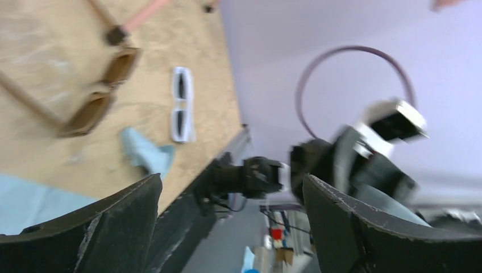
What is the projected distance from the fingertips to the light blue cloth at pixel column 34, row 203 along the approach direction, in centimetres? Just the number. 2.7
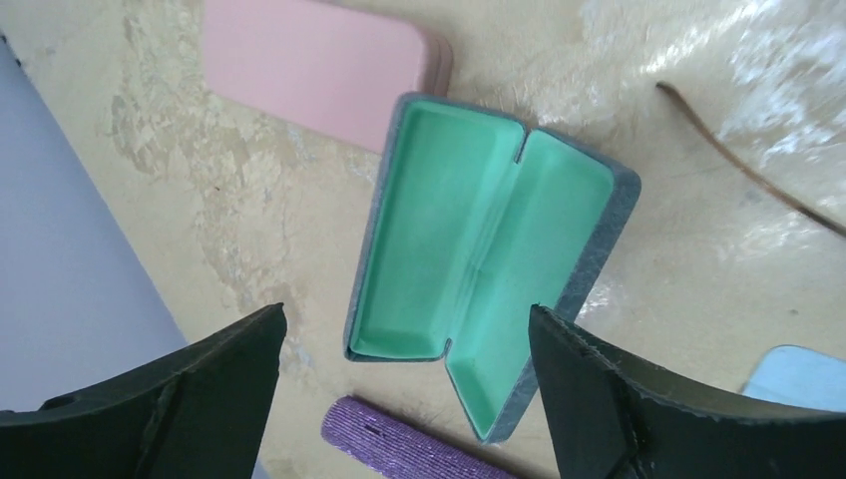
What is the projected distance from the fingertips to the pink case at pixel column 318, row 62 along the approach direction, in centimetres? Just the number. 14.9
